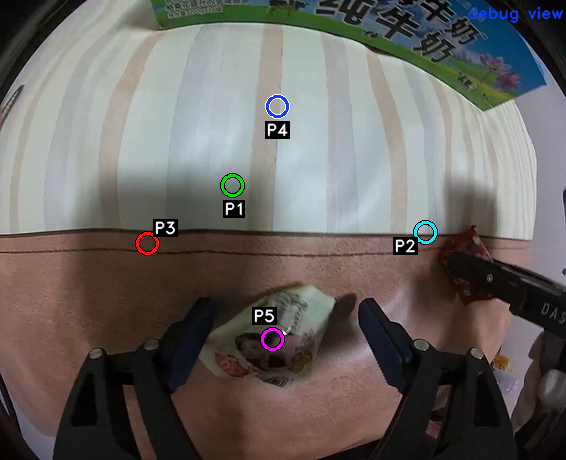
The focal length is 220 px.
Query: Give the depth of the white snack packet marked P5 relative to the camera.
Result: Roughly 8.6 cm
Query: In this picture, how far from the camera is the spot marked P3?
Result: Roughly 9.0 cm
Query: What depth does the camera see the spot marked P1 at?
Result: Roughly 9.5 cm
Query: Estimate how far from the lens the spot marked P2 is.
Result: Roughly 11.4 cm
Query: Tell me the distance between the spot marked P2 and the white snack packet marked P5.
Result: Roughly 10.7 cm
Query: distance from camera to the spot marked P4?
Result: Roughly 9.3 cm
